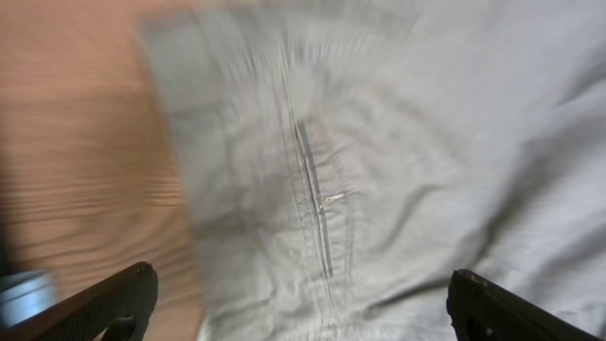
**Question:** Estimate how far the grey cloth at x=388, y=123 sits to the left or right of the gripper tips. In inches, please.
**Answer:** Right: 3.0 in.

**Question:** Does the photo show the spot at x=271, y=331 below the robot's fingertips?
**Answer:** Yes.

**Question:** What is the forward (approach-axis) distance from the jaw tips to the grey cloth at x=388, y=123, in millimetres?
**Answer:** 196 mm.

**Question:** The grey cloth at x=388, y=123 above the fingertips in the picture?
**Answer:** Yes.

